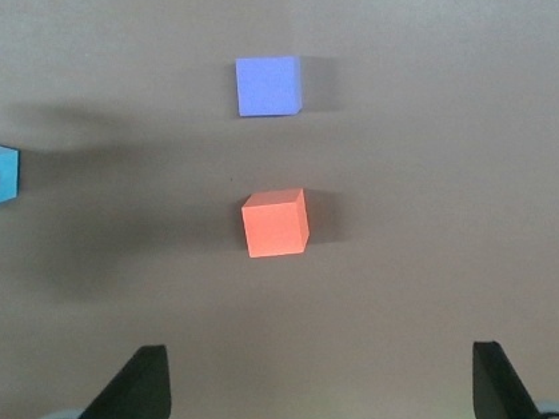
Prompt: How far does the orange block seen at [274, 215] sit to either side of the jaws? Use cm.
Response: 7.5 cm to the left

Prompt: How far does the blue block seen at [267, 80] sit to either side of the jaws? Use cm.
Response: 7.7 cm to the left

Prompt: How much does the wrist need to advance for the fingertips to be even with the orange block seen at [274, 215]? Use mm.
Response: 404 mm

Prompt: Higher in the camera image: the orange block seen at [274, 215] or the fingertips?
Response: the orange block seen at [274, 215]

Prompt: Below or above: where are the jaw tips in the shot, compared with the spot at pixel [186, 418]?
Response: above

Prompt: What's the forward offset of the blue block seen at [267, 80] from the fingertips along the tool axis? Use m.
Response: 0.390 m

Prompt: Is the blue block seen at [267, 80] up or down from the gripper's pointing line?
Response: up

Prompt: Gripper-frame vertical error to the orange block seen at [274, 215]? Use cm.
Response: 4.4 cm down

